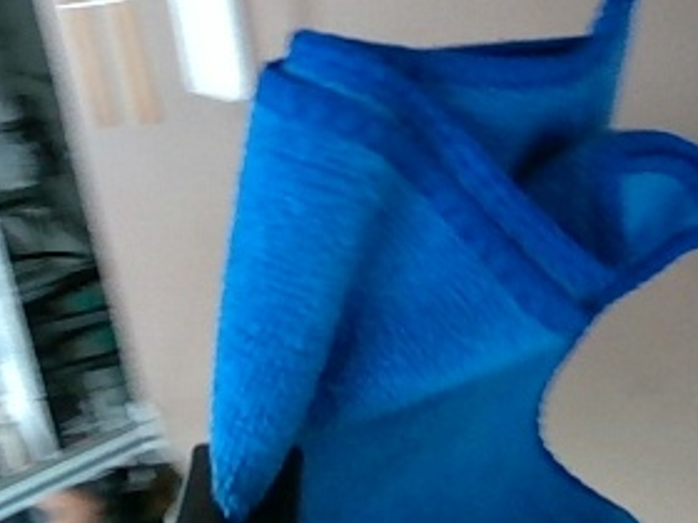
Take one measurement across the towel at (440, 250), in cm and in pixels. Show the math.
True size ≈ 6.3 cm
Opposite edges: (235, 207), (633, 291)
Size in pixels = √((633 − 235)² + (291 − 207)²) = 407 px
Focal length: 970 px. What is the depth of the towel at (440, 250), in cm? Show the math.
Depth = focal length × true size ÷ size in pixels = 970 × 6.3 ÷ 407 = 15.0 cm
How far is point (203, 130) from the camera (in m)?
1.024
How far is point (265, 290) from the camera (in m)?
0.145
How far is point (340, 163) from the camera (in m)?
0.143
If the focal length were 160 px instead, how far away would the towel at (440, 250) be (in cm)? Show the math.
Depth = focal length × true size ÷ size in pixels = 160 × 6.3 ÷ 407 = 2.5 cm
